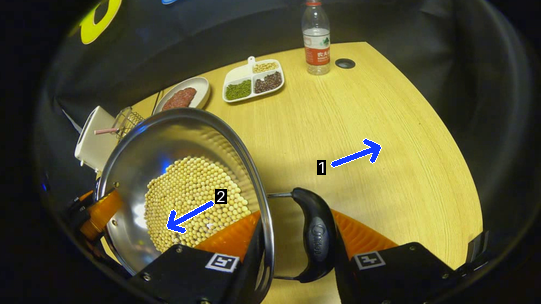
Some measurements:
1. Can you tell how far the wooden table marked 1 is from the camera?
roughly 25.2 cm
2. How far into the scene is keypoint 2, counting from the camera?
roughly 18.1 cm
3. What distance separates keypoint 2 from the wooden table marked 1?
roughly 34.5 cm
